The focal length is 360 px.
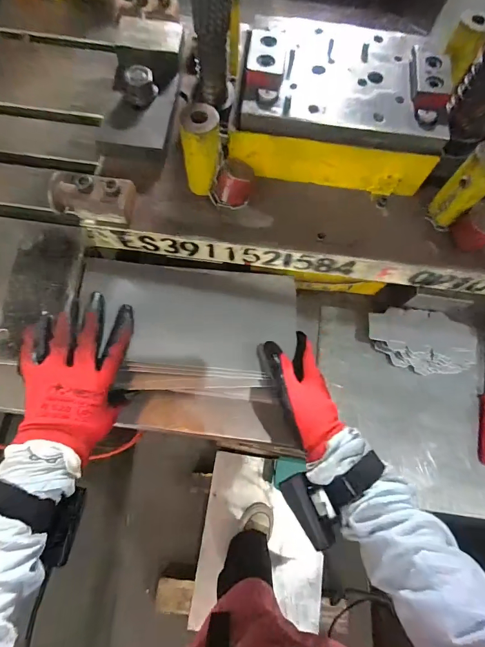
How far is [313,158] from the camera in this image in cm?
41.7

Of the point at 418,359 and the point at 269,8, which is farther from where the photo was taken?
the point at 269,8

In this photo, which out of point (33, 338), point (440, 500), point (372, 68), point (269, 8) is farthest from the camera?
point (269, 8)

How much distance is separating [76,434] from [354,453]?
0.274m

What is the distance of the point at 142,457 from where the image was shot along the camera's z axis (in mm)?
1308

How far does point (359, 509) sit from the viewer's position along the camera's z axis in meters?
0.334

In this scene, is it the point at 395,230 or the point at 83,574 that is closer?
the point at 395,230

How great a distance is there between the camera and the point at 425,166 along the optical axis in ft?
1.355

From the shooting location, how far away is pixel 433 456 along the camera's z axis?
487 millimetres

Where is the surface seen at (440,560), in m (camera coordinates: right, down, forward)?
(0.164, 0.196, 0.299)

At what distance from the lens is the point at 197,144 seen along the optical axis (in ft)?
1.211

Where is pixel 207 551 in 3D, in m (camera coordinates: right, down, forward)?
(-0.112, 0.726, 1.157)

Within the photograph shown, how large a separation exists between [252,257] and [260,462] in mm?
955

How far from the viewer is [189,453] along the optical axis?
1.352 meters

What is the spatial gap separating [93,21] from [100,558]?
150.4 centimetres

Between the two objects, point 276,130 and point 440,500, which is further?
point 440,500

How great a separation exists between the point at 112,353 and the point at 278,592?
110.8cm

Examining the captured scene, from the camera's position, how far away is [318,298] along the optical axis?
21.23 inches

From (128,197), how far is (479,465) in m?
0.559

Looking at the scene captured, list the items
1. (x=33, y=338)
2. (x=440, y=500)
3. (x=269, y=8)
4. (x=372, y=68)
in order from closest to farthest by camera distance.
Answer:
1. (x=33, y=338)
2. (x=372, y=68)
3. (x=440, y=500)
4. (x=269, y=8)

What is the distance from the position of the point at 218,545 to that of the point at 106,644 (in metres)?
0.484

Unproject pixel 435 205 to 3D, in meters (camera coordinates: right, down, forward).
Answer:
(0.233, -0.143, 0.438)

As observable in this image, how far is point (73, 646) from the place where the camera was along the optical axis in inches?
45.37
